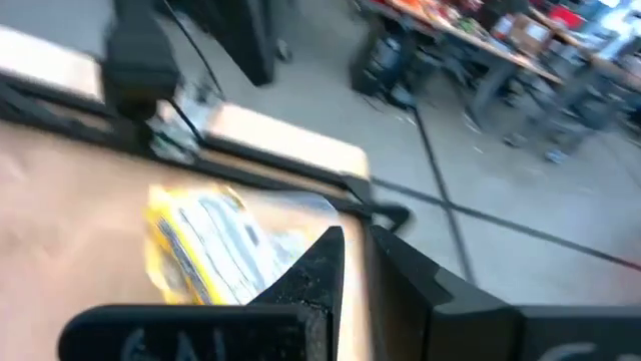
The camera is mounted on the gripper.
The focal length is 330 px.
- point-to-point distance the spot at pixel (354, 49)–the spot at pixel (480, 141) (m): 1.53
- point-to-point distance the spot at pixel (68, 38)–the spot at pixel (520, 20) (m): 3.38
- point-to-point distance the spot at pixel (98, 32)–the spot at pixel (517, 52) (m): 3.23
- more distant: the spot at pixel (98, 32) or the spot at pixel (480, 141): spot at pixel (480, 141)
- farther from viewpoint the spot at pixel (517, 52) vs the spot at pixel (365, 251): spot at pixel (517, 52)
